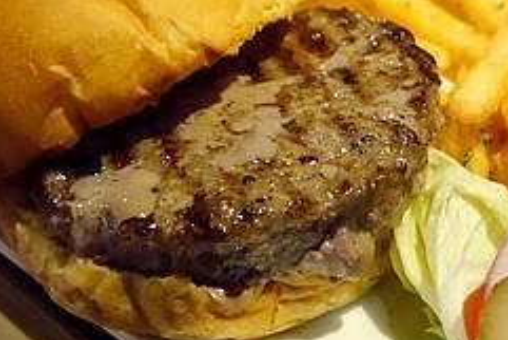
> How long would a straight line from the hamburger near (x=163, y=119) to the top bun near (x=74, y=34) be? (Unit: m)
From the hamburger near (x=163, y=119) to the top bun near (x=74, y=34) it is 0.029 metres.
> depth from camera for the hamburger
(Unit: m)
From the look of it, the hamburger is 0.356 metres from the camera.
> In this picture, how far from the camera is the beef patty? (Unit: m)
The beef patty lies at roughly 0.340 metres from the camera.
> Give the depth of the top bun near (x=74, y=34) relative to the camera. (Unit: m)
The distance between the lens and the top bun near (x=74, y=34) is 0.340 metres.
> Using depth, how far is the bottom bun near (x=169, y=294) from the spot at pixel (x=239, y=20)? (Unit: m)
The Euclidean distance from the bottom bun near (x=169, y=294) to the spot at pixel (x=239, y=20) measures 0.067 metres.
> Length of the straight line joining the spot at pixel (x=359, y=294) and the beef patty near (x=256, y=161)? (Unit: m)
The spot at pixel (x=359, y=294) and the beef patty near (x=256, y=161) are 0.038 metres apart.
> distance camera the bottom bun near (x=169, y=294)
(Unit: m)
The camera's distance to the bottom bun near (x=169, y=294) comes out to 0.329 metres.
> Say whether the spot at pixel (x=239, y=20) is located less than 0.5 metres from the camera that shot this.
Yes.
